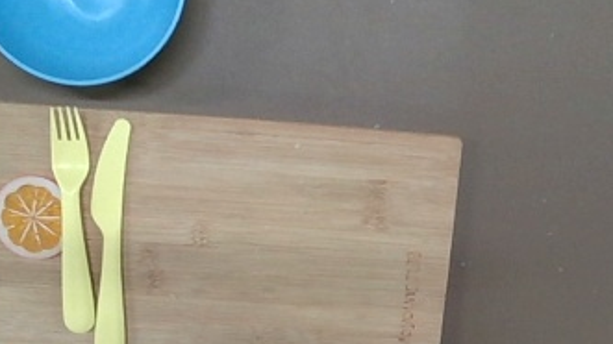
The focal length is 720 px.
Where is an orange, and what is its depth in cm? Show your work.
Position in the image: (26, 209)
Endpoints: (27, 176), (27, 256)
Size in pixels = 256 - 176 = 80 px
True size: about 5.5 cm
Distance from the camera = focal length * true size / size in pixels = 720 * 5.5 / 80 = 49.5 cm
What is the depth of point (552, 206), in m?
0.53
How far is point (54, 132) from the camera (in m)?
0.48
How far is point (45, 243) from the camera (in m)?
0.50
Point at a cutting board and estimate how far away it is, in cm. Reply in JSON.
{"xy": [286, 246], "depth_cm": 51.0}
